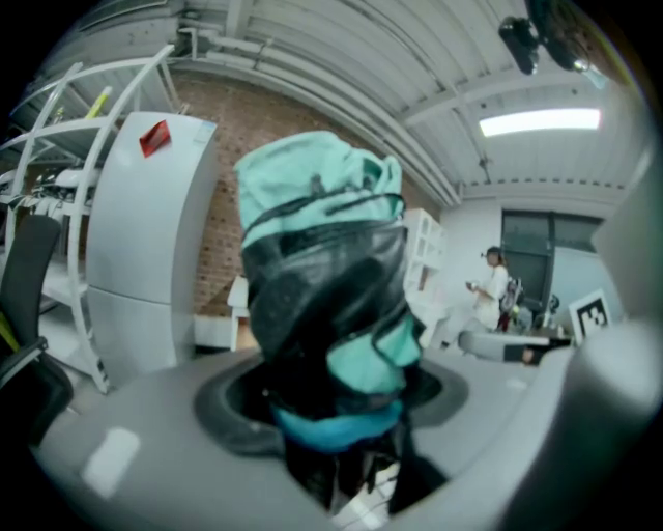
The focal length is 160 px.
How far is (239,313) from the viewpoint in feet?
2.269

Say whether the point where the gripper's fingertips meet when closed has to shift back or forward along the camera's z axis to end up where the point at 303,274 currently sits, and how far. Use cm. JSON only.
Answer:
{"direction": "back", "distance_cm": 5.4}

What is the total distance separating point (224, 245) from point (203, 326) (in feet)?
2.229

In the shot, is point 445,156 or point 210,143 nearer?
point 210,143

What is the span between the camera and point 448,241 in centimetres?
230.2

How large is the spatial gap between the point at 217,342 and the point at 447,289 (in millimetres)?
3017

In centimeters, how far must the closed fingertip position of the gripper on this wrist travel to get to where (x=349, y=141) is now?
193.5

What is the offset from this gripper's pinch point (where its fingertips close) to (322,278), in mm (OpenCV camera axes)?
(-11, -49, -54)

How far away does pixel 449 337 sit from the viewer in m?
1.945

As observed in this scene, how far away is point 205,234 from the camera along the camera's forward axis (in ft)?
3.184

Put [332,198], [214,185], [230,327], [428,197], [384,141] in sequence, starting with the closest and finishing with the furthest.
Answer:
[332,198] < [214,185] < [230,327] < [384,141] < [428,197]

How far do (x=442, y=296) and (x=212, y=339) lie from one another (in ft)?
9.004

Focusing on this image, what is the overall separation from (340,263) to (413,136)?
2412 millimetres

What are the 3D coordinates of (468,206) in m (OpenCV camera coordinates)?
(2.313, -1.009, 2.059)

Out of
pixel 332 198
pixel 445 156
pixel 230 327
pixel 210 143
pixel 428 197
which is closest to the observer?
pixel 332 198

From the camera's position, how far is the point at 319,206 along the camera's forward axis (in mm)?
60

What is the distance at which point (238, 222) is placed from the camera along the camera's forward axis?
1084 mm

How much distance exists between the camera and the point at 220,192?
3.184 feet

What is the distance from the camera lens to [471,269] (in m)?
1.898

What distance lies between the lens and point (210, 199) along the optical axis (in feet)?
2.947

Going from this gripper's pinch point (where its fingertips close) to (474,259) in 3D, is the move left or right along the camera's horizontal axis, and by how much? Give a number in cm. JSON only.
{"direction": "right", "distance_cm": 215.0}

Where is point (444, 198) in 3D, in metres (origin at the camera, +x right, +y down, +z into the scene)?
(1.898, -1.144, 2.183)

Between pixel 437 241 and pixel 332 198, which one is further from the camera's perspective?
pixel 437 241

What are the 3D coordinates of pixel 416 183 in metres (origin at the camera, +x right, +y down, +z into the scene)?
(1.321, -1.304, 2.101)

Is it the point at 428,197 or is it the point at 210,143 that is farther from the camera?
the point at 428,197

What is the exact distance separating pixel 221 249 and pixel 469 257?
3107 mm

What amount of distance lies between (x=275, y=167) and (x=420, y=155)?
2185 mm
